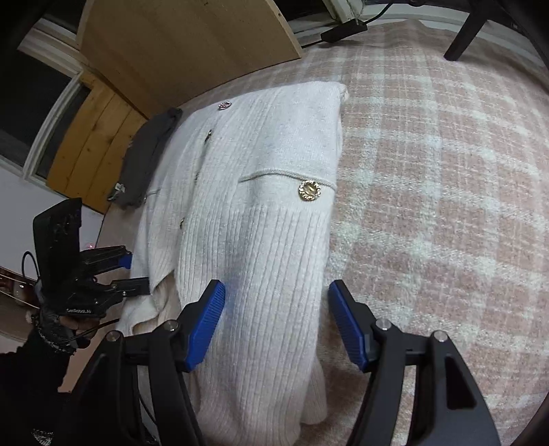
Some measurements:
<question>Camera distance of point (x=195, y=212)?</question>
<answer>14.4 cm</answer>
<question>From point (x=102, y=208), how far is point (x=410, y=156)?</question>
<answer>77.6 cm</answer>
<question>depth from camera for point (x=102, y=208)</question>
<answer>52.1 cm</answer>
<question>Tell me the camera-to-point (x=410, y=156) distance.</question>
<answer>11.4 cm</answer>
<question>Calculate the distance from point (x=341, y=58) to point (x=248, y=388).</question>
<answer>31.9 cm</answer>
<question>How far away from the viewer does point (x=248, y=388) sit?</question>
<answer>9.5 cm</answer>
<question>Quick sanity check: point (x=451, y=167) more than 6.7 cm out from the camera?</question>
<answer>Yes</answer>
